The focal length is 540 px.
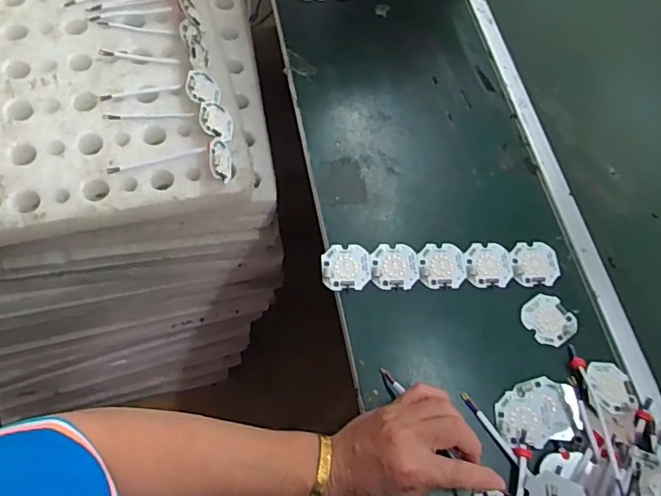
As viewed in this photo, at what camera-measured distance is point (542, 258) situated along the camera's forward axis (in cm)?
54.8

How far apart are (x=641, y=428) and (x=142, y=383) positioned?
0.917 meters

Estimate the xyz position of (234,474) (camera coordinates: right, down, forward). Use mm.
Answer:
(-72, 168, 399)

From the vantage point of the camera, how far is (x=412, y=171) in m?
0.584

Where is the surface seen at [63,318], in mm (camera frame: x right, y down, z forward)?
(-410, 109, 827)

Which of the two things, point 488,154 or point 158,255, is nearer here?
point 488,154

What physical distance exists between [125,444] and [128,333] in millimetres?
618

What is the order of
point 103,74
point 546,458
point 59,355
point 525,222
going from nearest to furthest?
1. point 546,458
2. point 525,222
3. point 103,74
4. point 59,355

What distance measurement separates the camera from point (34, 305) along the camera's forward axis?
2.494 ft

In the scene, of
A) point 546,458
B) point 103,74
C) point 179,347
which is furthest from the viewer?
point 179,347

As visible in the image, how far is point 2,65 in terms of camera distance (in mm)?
637

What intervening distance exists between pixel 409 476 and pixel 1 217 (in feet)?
1.562

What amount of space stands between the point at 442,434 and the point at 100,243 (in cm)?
45.6

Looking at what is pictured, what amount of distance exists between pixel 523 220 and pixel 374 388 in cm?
24.4

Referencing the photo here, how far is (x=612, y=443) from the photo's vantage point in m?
0.454

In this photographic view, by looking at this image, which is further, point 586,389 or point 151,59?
point 151,59

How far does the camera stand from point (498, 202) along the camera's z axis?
0.577 metres

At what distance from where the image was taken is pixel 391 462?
0.399m

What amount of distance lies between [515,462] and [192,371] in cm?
80.0

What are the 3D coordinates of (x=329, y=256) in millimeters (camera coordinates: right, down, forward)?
(-1, 8, 529)

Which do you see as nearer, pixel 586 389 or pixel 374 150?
pixel 586 389

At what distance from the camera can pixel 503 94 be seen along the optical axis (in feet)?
2.106

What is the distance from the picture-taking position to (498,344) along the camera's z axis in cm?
50.9
